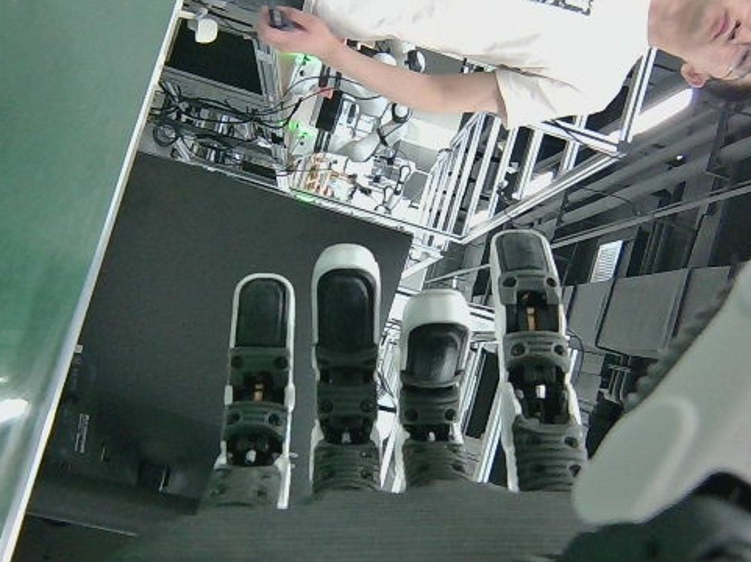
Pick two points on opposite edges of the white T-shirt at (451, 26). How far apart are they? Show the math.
Physical span ≈ 60.6 cm
Opposite edges: (331, 26), (645, 26)
Span in the image = 645 - 331 = 314 px
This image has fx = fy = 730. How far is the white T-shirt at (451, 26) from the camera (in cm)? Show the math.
Depth = focal length * physical span / span in the image = 730 * 60.6 / 314 = 140.9 cm
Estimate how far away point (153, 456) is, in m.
0.654
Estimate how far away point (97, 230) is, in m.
0.225
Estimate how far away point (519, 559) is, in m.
0.110
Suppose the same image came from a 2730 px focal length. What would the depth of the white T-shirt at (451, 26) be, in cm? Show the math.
Depth = focal length * physical span / span in the image = 2730 * 60.6 / 314 = 526.9 cm
